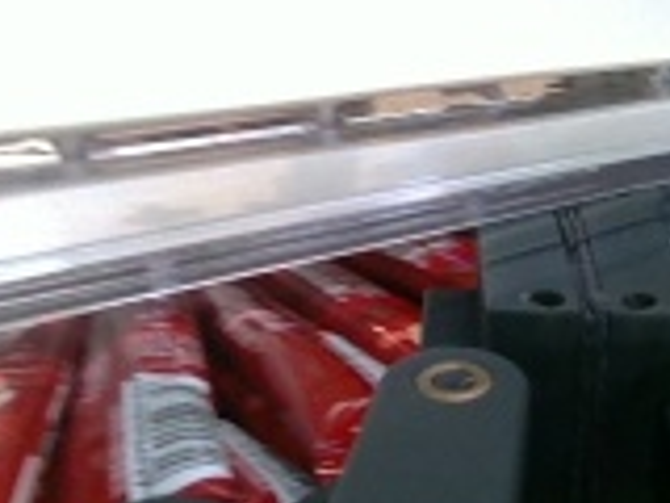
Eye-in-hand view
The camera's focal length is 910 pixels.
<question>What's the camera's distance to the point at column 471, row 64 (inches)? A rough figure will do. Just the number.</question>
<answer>7</answer>
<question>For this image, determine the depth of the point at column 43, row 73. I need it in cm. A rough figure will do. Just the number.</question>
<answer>16</answer>
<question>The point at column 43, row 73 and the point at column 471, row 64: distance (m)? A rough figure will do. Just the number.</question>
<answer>0.08</answer>
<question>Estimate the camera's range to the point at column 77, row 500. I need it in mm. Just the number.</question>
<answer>122</answer>
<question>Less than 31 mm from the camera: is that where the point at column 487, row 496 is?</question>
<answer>no</answer>
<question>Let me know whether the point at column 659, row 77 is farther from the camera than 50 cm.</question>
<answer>no</answer>
